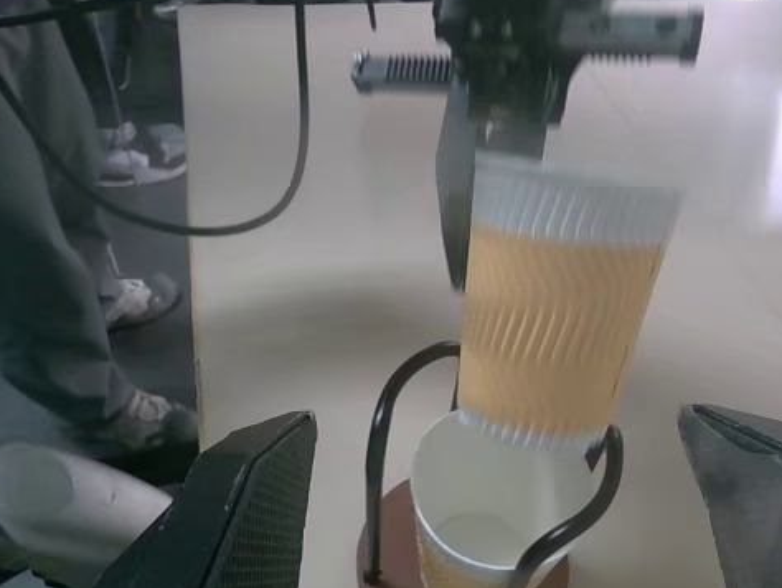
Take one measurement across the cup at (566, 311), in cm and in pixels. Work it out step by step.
Actual size ≈ 5.1 cm
Opposite edges: (466, 291), (639, 326)
Apparent size = √((639 - 466)² + (326 - 291)²) = 177 px
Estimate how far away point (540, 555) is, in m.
0.214
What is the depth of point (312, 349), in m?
0.400
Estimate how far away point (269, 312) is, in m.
0.412
